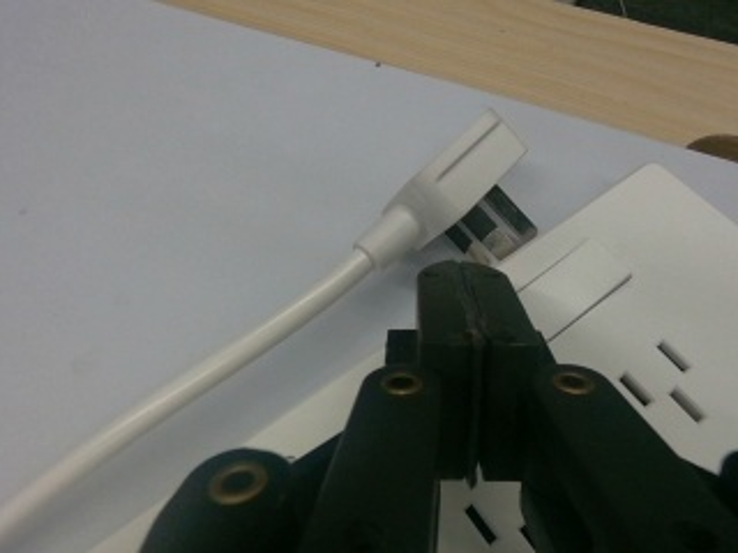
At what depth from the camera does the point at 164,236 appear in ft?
0.544

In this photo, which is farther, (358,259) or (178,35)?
(178,35)

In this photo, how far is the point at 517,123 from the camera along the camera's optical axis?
0.175 meters

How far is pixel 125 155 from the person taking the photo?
0.184 m

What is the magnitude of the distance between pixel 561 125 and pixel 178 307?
0.141 m

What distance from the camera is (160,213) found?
0.170m

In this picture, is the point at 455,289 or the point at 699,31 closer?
the point at 455,289

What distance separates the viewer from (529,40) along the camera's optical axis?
0.743ft

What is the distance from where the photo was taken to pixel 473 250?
14.0 cm

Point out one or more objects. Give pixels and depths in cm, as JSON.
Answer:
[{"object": "power strip", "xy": [736, 346], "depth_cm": 10.5}]

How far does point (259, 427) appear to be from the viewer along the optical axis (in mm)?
134

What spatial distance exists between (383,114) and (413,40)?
2.76 inches

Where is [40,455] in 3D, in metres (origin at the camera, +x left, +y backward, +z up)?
(0.084, -0.136, -0.046)

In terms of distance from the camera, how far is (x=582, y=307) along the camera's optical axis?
4.41 inches

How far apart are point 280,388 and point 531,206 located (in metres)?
0.095

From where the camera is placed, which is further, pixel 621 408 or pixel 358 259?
pixel 358 259

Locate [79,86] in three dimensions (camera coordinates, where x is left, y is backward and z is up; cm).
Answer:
(11.2, -20.4, 7.4)

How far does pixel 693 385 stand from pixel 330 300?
3.32 inches
